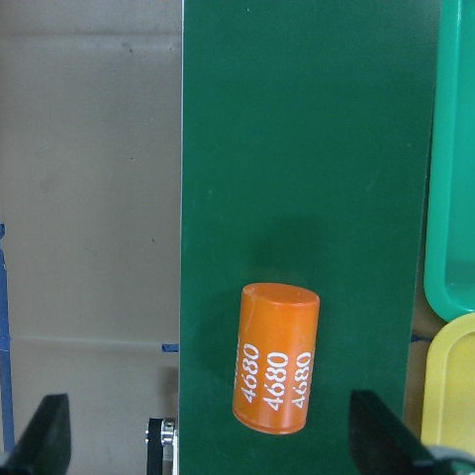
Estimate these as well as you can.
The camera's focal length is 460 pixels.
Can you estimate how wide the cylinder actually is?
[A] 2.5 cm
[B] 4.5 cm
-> B
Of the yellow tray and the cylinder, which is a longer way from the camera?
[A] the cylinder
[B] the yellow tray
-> B
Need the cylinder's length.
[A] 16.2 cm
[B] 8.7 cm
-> B
